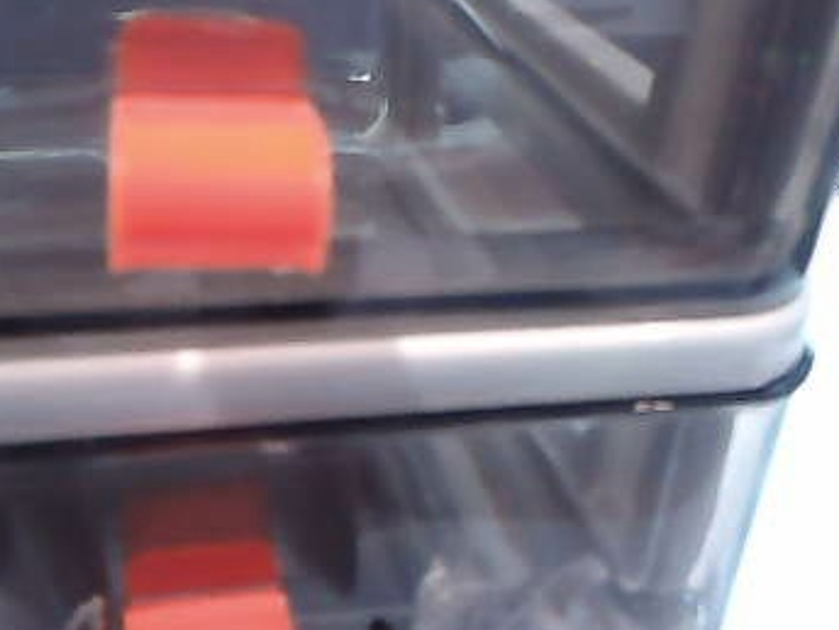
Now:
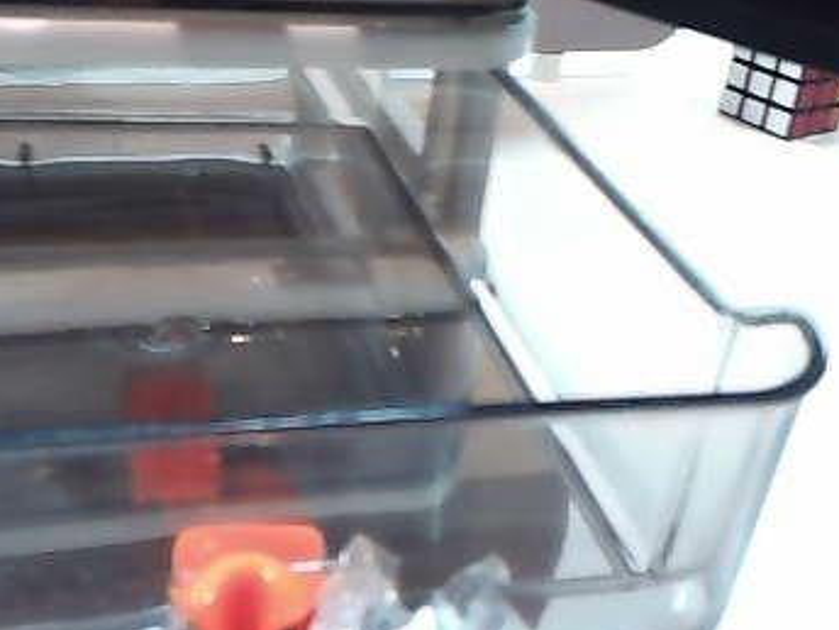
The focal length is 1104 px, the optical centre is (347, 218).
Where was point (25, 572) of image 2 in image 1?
out of view
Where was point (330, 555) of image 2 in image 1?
out of view
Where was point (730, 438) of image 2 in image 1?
out of view
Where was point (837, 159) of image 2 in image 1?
out of view
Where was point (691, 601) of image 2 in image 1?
out of view
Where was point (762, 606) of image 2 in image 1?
out of view
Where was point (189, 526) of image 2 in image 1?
out of view
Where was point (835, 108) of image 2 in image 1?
out of view
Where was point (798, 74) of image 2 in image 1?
out of view
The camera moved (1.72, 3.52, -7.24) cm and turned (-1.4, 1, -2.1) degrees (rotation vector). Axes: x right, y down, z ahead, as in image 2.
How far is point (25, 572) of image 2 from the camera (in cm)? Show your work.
Same point in image 1: out of view, so can't triangulate
Depth by eye ≈ 11.6 cm
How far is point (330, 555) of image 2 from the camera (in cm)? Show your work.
Same point in image 1: out of view, so can't triangulate
Depth by eye ≈ 12.4 cm
